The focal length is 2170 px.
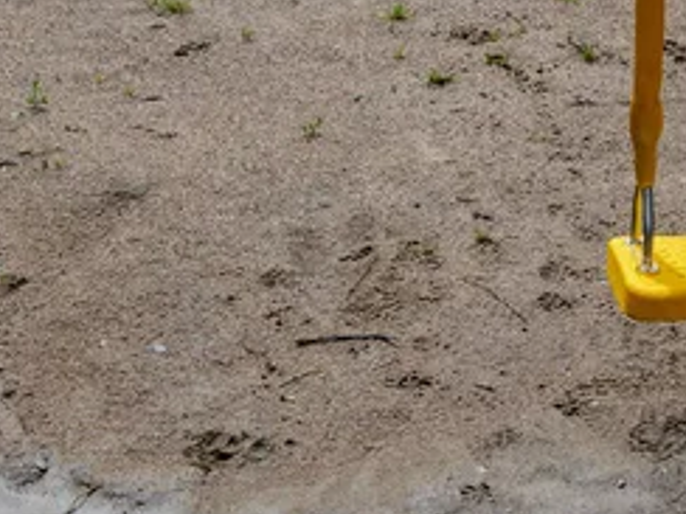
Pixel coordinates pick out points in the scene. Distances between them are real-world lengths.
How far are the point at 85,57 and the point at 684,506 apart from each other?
2730 mm

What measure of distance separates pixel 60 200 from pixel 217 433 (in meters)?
1.15

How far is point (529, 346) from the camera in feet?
16.8

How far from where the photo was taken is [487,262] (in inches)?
215

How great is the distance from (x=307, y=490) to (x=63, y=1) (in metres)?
2.82

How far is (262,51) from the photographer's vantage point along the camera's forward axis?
6657 millimetres

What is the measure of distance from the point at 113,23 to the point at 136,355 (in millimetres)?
2018

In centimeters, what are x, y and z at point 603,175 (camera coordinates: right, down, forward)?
(70, -22, 588)

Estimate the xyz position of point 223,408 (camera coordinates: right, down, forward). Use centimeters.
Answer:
(-27, 34, 492)

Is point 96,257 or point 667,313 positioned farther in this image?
point 96,257

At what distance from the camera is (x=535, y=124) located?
616cm

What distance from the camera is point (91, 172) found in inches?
232

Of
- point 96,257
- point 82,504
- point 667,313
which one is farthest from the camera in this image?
point 96,257

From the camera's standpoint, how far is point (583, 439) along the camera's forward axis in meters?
4.82

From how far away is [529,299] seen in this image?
17.4 ft

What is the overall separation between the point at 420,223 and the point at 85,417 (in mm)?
1150

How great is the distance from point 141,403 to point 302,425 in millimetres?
378

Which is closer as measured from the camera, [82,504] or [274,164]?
[82,504]

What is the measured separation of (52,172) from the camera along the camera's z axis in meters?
5.89

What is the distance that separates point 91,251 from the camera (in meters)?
5.53

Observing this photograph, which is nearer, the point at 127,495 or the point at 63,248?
the point at 127,495

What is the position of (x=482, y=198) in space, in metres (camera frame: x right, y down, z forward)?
(0.37, -0.16, 5.74)

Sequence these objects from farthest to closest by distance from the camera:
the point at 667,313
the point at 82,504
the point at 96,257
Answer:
the point at 96,257 → the point at 82,504 → the point at 667,313
